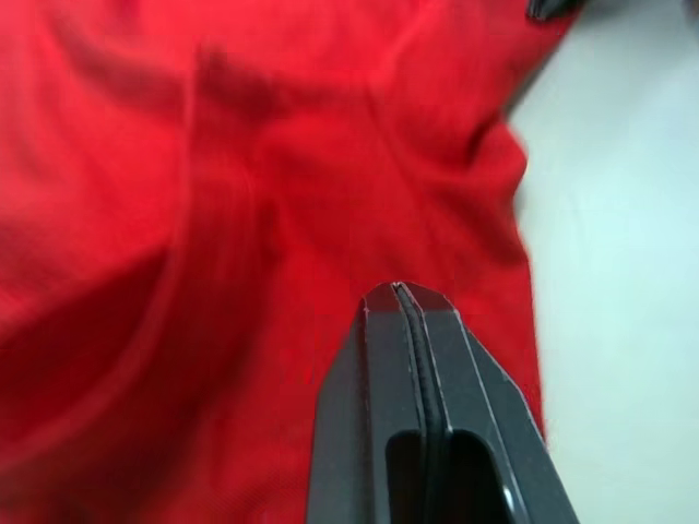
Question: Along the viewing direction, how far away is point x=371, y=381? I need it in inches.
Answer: I'd estimate 2.4 in.

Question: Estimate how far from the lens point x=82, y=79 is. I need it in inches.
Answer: Its depth is about 6.4 in.

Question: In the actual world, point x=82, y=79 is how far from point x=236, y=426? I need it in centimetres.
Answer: Around 14.8 cm.

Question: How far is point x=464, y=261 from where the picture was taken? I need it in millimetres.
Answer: That's 117 mm.

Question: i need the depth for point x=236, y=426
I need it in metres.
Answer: Roughly 0.095 m from the viewpoint.

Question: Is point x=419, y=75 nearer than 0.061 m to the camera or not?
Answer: no

